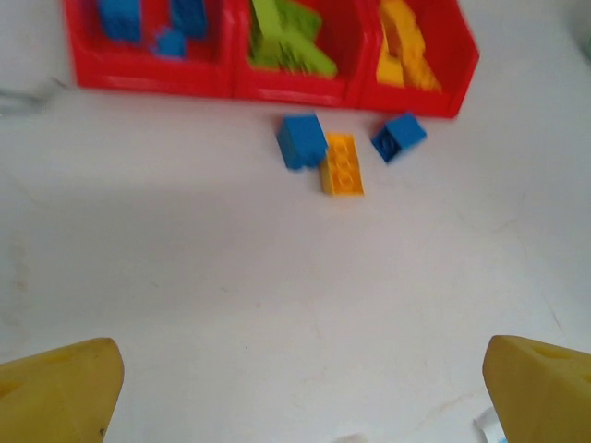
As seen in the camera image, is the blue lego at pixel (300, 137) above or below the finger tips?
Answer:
Above.
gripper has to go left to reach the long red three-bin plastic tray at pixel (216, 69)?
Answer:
Yes.
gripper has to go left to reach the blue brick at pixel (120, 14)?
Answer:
Yes.
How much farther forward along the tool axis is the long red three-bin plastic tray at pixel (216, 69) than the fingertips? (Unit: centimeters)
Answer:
Approx. 25.1 centimeters.
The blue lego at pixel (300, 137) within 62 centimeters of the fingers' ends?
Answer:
Yes.
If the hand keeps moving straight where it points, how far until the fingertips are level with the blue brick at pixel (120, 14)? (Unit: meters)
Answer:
Approx. 0.276 meters.
